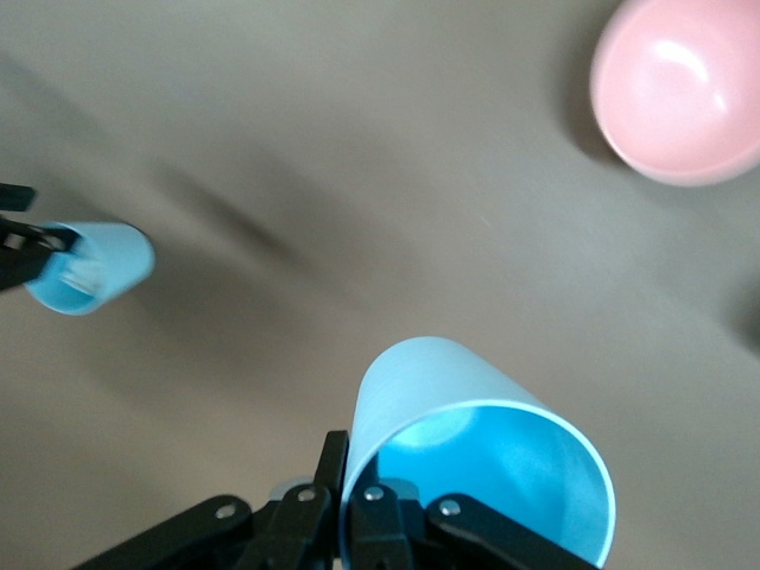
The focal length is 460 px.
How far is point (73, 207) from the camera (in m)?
0.444
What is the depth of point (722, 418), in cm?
42.6
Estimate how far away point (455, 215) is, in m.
0.406
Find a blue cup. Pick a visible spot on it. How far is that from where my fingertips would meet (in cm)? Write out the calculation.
Where the fingertips would meet: pixel (352, 454), depth ≈ 16.4 cm
Blue cup: pixel (112, 258), depth ≈ 38.4 cm
Ahead = object depth - fingertip depth = 38.4 - 16.4 = 22.0 cm
Right of the fingertips ≈ -21.7 cm
Down from the fingertips ≈ -8.4 cm
Straight-line distance = sqrt(ahead^2 + right^2 + down^2) = sqrt(22.0^2 + (-21.7)^2 + (-8.4)^2) = 32.0 cm
